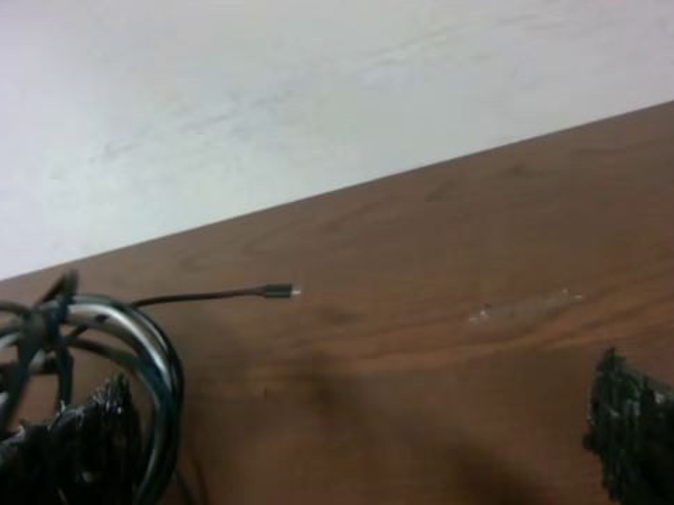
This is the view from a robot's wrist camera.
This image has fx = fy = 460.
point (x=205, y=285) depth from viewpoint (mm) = 530
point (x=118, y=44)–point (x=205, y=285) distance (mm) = 320
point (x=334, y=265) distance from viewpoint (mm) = 470
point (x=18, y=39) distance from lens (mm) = 578
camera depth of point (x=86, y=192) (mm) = 682
